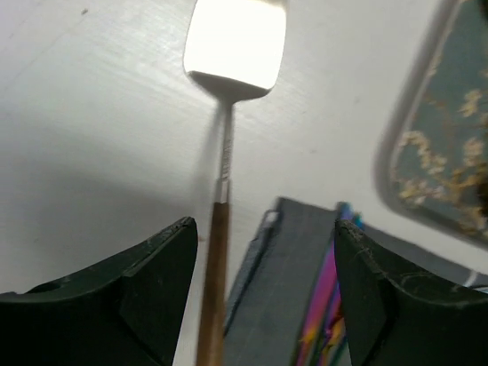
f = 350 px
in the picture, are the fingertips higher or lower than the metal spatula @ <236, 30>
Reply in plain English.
The fingertips are lower in the picture.
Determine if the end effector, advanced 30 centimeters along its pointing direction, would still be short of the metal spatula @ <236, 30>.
No.
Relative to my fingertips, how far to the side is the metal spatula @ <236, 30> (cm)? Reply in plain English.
Lining my fingers up with the metal spatula @ <236, 30> takes a sideways move of 2.0 centimeters left.
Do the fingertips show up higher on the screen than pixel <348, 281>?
Yes.
